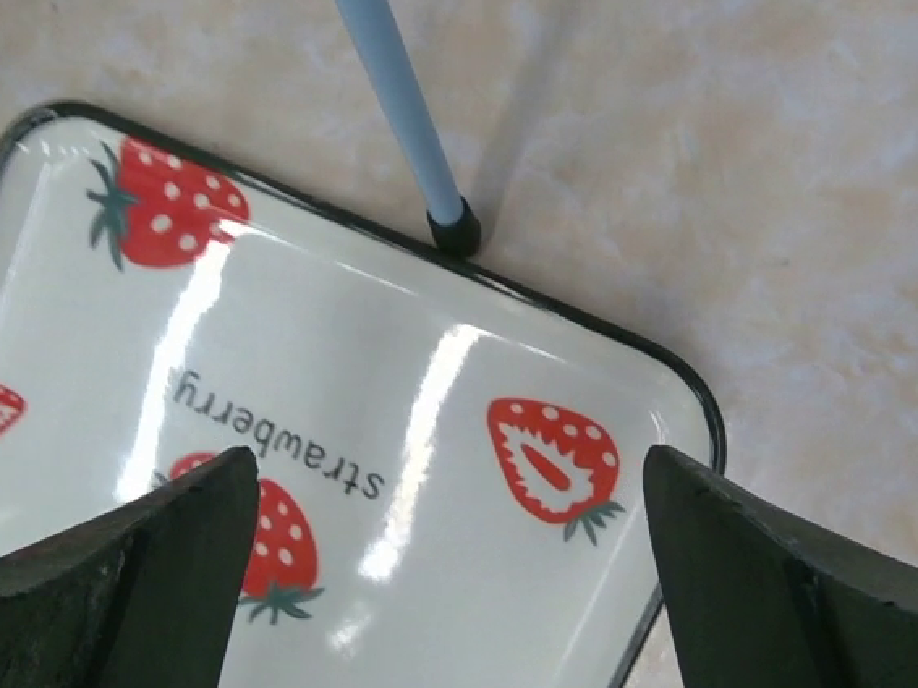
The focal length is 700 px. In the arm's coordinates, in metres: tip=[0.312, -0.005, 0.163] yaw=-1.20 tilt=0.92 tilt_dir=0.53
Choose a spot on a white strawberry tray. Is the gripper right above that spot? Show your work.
White strawberry tray: at (183, 318)
Where the gripper would land: (528, 428)
Error right in the picture ≈ -0.159 m
Error up in the picture ≈ 0.048 m
Picture right, in the arm's axes = (cos(yaw), sin(yaw)) = (cos(-1.20), sin(-1.20)) = (0.362, -0.932)
Picture up, in the arm's axes = (-sin(yaw), cos(yaw)) = (0.932, 0.362)
Move = error right × picture right + error up × picture up = -0.159 × (0.362, -0.932) + 0.048 × (0.932, 0.362) = (-0.013, 0.166) m
Target = tip + move = (0.312, -0.005) + (-0.013, 0.166) = (0.299, 0.161) m
Length of the move = √((-0.013)² + 0.166²) = 0.167 m
Lined up (within 0.02 m)? 0.167 ≥ 0.02, so no
